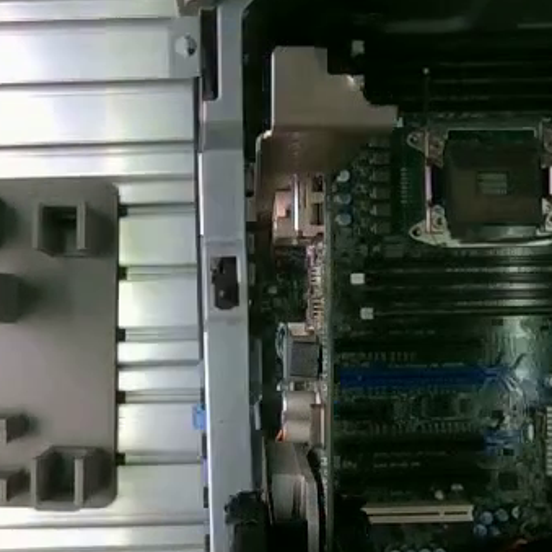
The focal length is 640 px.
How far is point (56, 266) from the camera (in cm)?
40.6
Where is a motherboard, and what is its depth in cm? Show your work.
Pixel: (513, 318)
Edges: (500, 115), (550, 532)
Size in pixels = √((550 - 500)² + (532 - 115)²) = 420 px
Physical size ≈ 25.8 cm
Distance = focal length × physical size / size in pixels = 640 × 25.8 / 420 = 39.3 cm
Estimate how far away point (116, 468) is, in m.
0.411
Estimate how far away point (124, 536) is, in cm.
41.1
